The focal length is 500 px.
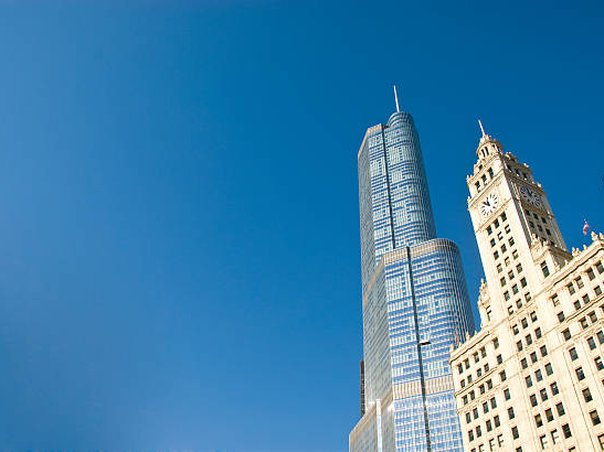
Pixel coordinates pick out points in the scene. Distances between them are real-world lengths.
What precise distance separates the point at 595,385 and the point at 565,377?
5.16m

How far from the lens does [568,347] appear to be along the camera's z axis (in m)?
75.4

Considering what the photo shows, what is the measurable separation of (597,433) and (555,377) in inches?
407

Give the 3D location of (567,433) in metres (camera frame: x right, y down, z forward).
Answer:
(38.24, 29.99, 71.26)

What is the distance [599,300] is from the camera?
73.0 m

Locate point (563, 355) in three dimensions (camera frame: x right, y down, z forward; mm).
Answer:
(40133, 19868, 75735)

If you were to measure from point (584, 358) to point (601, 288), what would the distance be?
10.9m

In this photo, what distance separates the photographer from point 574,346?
7447 centimetres

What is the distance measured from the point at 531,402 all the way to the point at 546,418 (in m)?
3.87

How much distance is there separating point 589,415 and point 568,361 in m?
8.39

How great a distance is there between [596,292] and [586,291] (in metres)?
1.68

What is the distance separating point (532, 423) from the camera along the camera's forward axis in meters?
76.9

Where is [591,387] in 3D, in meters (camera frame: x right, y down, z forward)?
(40.80, 22.78, 69.60)

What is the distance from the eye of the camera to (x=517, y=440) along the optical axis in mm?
78313

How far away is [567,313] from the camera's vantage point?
7809cm

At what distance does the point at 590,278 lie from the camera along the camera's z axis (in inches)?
3016

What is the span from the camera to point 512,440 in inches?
3115

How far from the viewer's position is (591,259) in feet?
251
